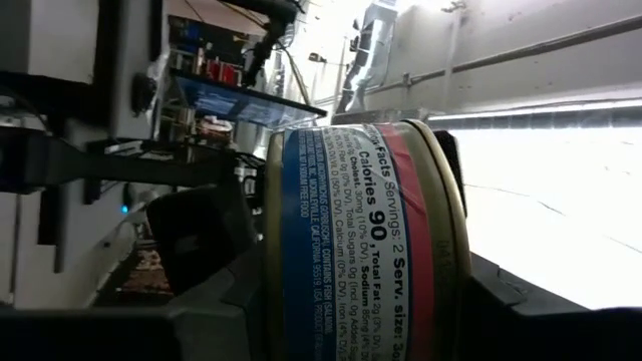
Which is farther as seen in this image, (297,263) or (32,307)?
(32,307)

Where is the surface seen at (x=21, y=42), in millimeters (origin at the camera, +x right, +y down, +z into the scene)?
(-1844, -861, 1969)

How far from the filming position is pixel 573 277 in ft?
5.40

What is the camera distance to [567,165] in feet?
5.64

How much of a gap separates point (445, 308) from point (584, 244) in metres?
2.04

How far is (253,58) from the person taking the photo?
1.09m

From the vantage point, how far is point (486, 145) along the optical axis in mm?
2252

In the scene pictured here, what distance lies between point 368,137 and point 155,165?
0.50 m

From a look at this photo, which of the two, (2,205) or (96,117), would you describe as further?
(2,205)

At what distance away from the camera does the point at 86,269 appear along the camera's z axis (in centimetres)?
334.6

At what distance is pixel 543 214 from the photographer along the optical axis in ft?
6.01

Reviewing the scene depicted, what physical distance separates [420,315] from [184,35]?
21.116 feet

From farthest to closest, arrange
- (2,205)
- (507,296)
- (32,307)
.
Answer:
(32,307)
(2,205)
(507,296)

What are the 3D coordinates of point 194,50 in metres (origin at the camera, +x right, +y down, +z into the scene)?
(-2.259, -2.317, 5.626)

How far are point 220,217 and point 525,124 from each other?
205.6cm

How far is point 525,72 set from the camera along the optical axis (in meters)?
2.17

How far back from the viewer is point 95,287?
11.651ft

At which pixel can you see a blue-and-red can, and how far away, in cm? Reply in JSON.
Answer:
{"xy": [362, 241], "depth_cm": 7.1}
